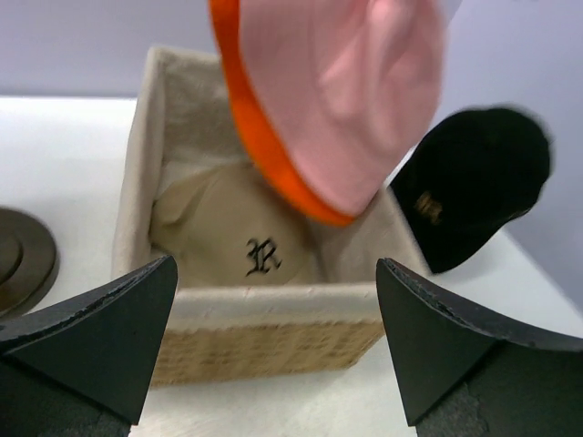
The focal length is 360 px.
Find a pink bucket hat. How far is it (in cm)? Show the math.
Location: (334, 79)
Endpoints: (233, 112), (434, 112)
Size in the image = 434 − 233 = 201 px
Actual size ≈ 17.6 cm
Distance = focal length × actual size / size in the image = 360 × 17.6 / 201 = 31.5 cm
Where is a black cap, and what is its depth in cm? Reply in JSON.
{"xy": [476, 173], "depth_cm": 44.1}
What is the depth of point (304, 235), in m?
0.457
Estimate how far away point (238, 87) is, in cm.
30.8
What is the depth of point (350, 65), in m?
0.280
